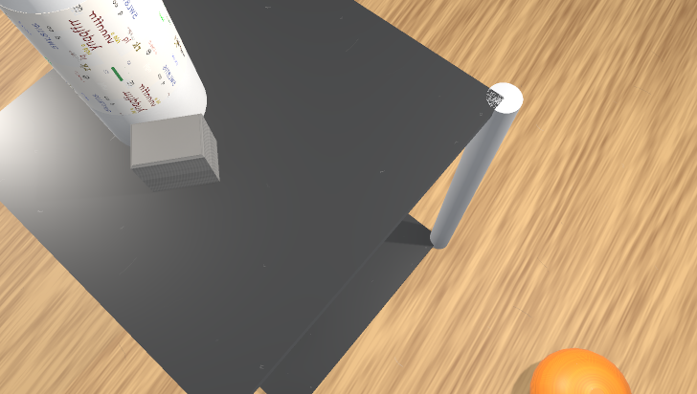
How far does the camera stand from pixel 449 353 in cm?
53.3

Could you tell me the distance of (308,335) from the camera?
0.53 m

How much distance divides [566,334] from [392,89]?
1.170 feet

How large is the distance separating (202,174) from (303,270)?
0.246 ft

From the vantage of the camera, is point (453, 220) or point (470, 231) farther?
point (470, 231)

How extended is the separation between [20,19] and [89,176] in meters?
0.11

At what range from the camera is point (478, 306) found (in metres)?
0.55

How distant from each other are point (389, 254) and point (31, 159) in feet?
1.16

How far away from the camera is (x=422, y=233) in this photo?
22.48 inches

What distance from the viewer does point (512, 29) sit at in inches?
26.66

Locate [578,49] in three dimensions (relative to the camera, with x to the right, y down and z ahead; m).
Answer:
(0.287, -0.184, 0.664)

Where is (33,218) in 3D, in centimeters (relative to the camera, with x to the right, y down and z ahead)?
(-17.4, 1.2, 29.0)

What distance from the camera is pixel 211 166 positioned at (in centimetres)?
27.8

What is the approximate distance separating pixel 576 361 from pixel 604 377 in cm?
2.3

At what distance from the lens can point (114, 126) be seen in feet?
0.93

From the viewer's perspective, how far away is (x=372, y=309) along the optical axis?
0.54 metres

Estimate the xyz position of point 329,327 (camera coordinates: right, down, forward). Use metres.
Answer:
(-0.019, 0.132, 0.537)

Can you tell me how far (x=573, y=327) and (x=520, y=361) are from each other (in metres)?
0.07

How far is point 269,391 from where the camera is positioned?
0.52 metres
